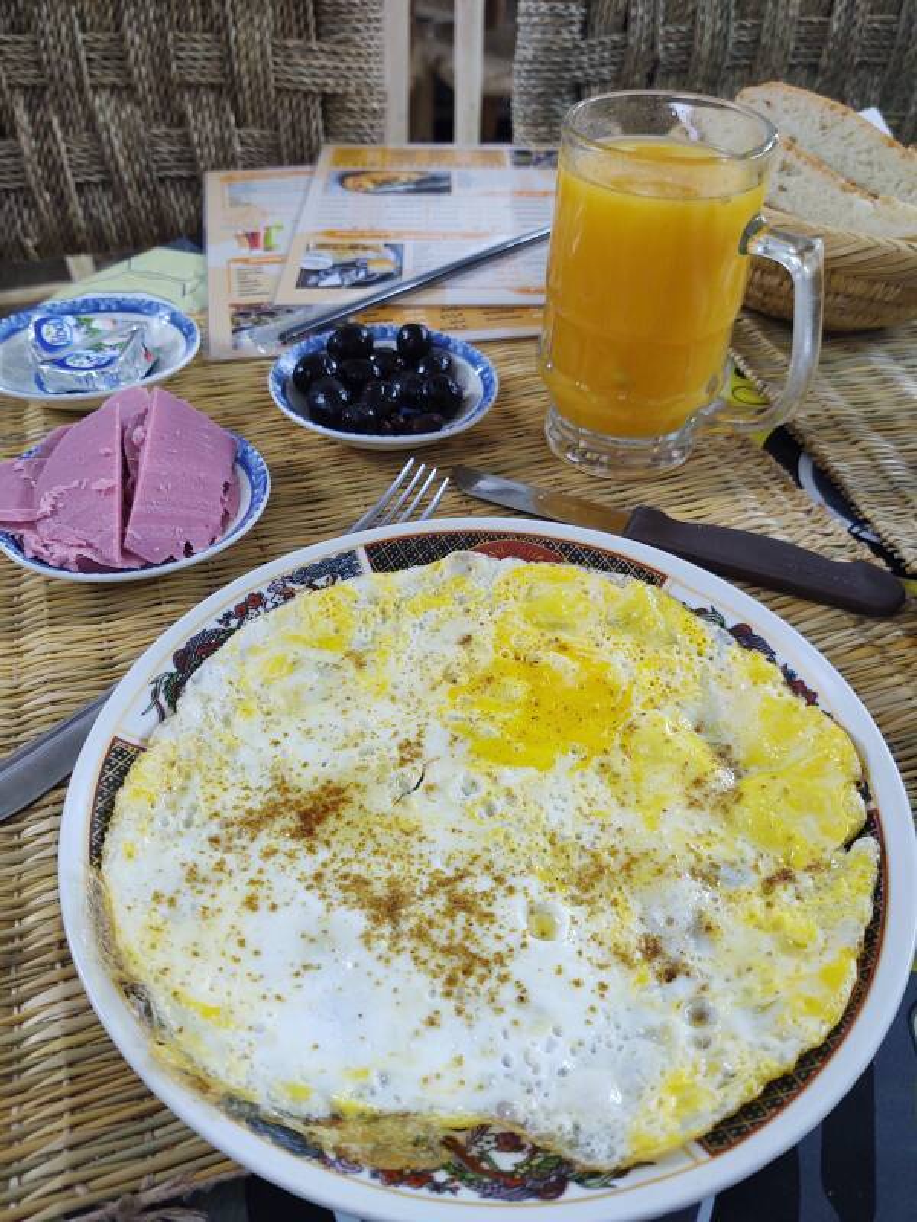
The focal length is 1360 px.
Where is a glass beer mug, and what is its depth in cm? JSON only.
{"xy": [662, 277], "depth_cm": 49.0}
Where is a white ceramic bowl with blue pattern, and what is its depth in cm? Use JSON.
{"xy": [384, 335], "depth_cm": 58.7}
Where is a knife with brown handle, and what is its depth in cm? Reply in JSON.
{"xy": [706, 547], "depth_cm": 48.3}
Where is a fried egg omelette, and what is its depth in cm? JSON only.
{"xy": [492, 865], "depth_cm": 39.1}
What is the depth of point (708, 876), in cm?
38.8
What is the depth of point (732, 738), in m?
0.42
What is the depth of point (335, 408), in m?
0.54
